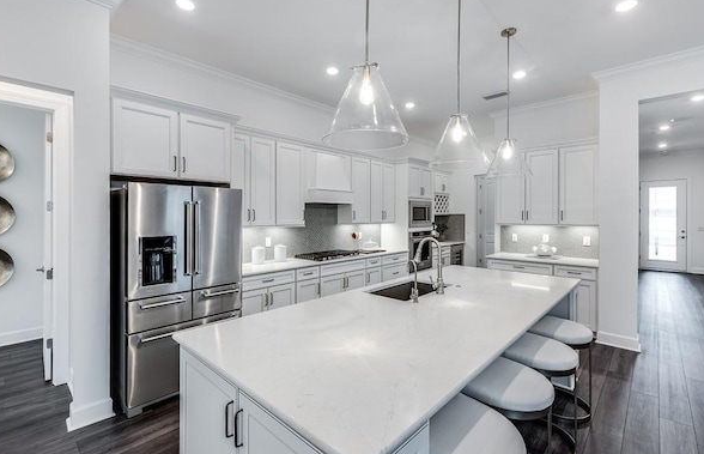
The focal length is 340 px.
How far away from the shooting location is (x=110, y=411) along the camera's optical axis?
252cm

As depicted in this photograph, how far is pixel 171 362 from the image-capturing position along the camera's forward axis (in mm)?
2752

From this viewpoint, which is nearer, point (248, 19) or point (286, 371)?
point (286, 371)

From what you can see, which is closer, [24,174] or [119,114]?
[119,114]

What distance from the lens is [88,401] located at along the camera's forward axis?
2.42 m

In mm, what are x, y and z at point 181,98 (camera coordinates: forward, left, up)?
(3549, 1749, 1310)

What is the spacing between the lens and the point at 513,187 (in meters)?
5.01

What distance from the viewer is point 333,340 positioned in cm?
159

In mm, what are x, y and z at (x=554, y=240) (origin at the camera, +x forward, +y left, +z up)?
(4931, -2909, -193)

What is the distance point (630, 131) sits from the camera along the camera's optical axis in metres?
3.77

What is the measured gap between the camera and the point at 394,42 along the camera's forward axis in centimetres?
322

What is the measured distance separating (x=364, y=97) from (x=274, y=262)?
2.79 metres

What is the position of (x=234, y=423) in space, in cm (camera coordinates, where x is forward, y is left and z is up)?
(128, 44, -74)

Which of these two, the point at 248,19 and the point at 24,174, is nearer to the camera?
the point at 248,19

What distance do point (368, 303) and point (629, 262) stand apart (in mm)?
3277

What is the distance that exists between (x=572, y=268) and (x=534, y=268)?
43cm

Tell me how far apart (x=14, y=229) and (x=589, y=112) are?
7.10 meters

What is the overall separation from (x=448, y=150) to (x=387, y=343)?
169 cm

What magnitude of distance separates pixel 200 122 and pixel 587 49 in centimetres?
375

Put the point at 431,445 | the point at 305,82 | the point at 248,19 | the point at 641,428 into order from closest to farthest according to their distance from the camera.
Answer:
the point at 431,445
the point at 641,428
the point at 248,19
the point at 305,82

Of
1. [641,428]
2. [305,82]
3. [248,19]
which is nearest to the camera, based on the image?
[641,428]

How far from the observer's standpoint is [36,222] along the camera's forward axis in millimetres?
3990

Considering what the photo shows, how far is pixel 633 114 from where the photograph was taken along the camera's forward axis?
375 centimetres
